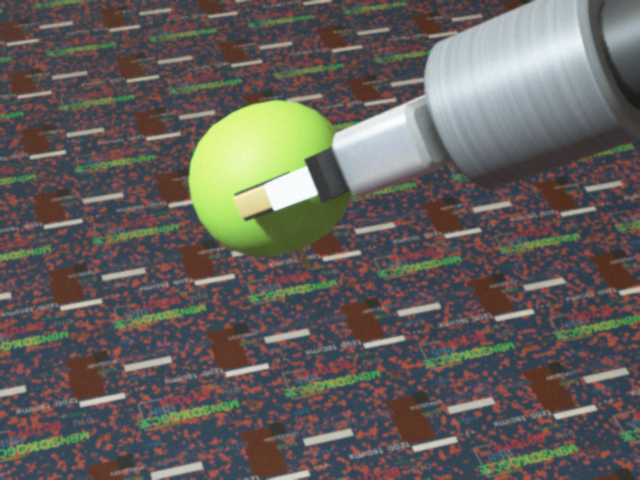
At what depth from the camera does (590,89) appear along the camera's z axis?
0.454m

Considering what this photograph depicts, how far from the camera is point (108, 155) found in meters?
2.382

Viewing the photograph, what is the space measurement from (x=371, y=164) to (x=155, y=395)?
144.0 cm

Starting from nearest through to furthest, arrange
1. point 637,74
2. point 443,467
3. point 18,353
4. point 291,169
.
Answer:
point 637,74 < point 291,169 < point 443,467 < point 18,353

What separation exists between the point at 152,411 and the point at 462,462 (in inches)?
18.53

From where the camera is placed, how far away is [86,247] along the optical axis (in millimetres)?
2160

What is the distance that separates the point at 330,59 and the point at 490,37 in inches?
87.16

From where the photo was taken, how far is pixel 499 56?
47.3 centimetres

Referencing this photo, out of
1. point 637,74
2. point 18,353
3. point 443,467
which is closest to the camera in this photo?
point 637,74

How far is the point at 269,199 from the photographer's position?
1.711 ft

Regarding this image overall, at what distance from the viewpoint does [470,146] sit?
0.485 m

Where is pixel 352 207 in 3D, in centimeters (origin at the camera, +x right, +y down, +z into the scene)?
(6.0, -6.0, 225.6)

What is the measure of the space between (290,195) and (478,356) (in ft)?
4.878

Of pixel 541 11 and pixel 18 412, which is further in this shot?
pixel 18 412

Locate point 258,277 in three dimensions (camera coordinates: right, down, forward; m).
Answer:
(-0.105, 0.064, 2.099)

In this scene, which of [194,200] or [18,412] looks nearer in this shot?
[194,200]

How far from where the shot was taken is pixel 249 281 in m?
2.091

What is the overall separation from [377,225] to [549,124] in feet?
5.729

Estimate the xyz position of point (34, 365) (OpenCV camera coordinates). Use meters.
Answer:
(-0.450, 0.198, 1.930)

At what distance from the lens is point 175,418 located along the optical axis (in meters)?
1.844

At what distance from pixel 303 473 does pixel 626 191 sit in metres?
0.911

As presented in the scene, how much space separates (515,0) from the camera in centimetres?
288.9

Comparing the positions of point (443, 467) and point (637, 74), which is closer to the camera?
point (637, 74)
